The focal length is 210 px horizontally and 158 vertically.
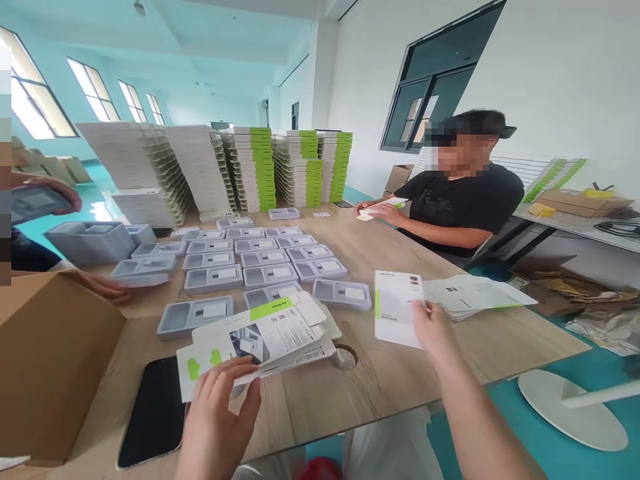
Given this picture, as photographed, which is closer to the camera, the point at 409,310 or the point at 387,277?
the point at 409,310

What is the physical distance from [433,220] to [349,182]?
11.577 ft

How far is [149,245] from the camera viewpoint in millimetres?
647

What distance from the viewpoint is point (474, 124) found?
0.74 metres

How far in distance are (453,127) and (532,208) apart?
111.7cm

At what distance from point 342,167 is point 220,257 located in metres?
0.88

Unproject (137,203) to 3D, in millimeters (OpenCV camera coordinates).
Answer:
(-692, -185, 720)

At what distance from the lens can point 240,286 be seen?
1.724 feet

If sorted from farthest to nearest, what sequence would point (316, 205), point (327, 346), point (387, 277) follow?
point (316, 205)
point (387, 277)
point (327, 346)

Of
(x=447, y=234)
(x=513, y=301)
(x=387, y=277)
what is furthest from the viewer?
(x=447, y=234)

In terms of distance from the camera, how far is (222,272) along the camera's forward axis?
0.55m

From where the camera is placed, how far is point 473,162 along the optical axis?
78.1 cm

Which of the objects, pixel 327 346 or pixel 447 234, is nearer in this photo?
pixel 327 346

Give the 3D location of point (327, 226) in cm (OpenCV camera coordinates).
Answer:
(3.0, -7.7, 91.9)

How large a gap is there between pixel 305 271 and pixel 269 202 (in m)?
0.60

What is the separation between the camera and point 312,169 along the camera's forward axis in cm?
99.3

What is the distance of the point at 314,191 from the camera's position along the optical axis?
3.547ft

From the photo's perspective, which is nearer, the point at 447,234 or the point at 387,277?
the point at 387,277

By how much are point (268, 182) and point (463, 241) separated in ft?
2.76

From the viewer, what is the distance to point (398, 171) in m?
2.31

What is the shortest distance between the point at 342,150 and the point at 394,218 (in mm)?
567

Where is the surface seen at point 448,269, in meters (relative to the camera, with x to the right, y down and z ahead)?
(0.411, 0.126, 0.708)

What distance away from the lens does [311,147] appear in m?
0.99
